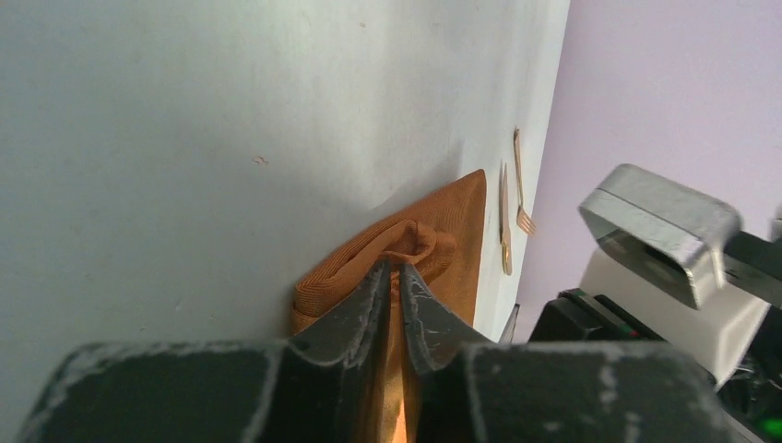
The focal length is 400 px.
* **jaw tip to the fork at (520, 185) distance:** 326mm
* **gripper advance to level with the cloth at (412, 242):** 19mm
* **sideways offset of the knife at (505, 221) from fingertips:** 115mm right
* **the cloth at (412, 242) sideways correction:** 10mm right
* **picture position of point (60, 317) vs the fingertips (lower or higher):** lower
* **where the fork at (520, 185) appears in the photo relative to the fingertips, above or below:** above
